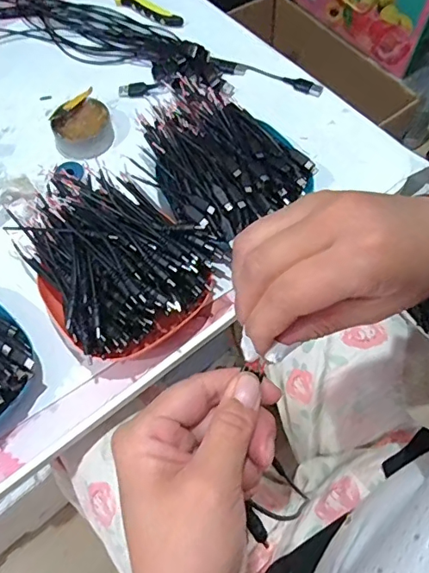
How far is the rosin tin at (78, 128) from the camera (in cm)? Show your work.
Edge pixels: (50, 127), (113, 127)
Real size ≈ 6.9 cm
Size in pixels = 113 - 50 = 63 px
Focal length ≈ 490 px
Depth = focal length · real size / size in pixels = 490 · 6.9 / 63 = 53.7 cm
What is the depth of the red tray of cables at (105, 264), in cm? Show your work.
Edge pixels: (52, 175), (182, 322)
Real size ≈ 17.5 cm
Size in pixels = √((182 - 52)² + (322 - 175)²) = 196 px
Depth = focal length · real size / size in pixels = 490 · 17.5 / 196 = 43.8 cm
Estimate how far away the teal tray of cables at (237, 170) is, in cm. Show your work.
Edge pixels: (153, 107), (283, 207)
Real size ≈ 16.3 cm
Size in pixels = √((283 - 153)² + (207 - 107)²) = 164 px
Depth = focal length · real size / size in pixels = 490 · 16.3 / 164 = 48.7 cm
